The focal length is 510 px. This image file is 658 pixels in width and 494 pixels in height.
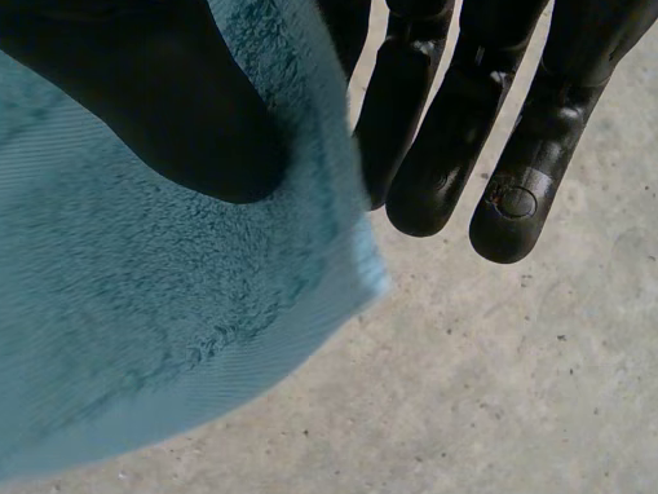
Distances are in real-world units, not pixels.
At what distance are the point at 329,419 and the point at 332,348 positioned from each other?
0.265 feet

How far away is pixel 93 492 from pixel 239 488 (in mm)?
144

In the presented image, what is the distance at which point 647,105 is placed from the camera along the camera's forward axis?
0.737 m

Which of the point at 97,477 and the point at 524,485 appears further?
the point at 524,485

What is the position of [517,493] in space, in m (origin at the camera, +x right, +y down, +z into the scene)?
(0.247, 0.323, 0.655)

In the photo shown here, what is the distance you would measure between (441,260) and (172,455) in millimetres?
377

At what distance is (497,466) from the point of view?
64.7 centimetres

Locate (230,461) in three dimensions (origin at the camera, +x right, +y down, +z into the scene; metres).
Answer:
(-0.105, 0.229, 0.546)

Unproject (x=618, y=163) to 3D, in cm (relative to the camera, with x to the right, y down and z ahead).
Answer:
(41.9, -12.1, 72.0)

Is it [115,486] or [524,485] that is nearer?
[115,486]

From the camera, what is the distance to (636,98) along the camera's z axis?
0.731 meters

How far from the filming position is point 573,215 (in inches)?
27.44

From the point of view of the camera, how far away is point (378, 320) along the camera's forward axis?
0.605 m

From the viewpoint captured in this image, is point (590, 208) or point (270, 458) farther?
point (590, 208)

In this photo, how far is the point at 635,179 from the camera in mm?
727

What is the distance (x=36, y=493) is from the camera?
0.489 m

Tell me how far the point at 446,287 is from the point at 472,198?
4.75 inches

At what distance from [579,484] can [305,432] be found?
40.6 centimetres

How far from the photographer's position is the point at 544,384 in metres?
0.673

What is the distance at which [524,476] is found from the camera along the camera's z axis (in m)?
0.659

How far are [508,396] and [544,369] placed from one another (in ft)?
0.218
